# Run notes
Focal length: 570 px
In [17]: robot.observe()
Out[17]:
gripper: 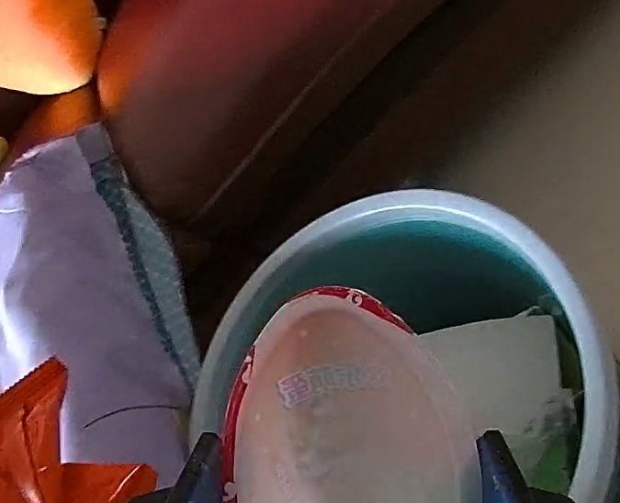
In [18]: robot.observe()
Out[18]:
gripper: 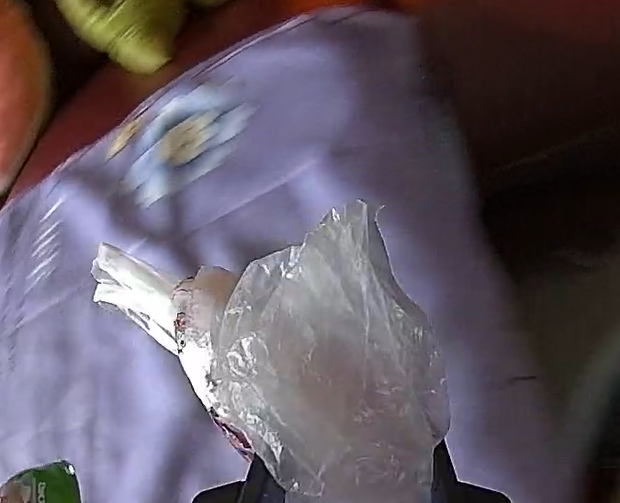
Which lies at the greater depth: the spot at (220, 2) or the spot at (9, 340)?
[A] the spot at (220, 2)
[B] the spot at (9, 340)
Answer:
A
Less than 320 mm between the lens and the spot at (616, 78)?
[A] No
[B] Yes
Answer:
A
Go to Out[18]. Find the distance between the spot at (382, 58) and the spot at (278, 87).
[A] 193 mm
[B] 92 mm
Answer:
B
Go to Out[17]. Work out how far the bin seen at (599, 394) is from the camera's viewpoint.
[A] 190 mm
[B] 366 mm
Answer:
A
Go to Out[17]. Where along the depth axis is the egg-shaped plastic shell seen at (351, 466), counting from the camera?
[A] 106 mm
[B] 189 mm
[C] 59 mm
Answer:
A
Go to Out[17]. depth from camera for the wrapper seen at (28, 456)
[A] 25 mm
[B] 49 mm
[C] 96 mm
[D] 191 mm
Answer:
D
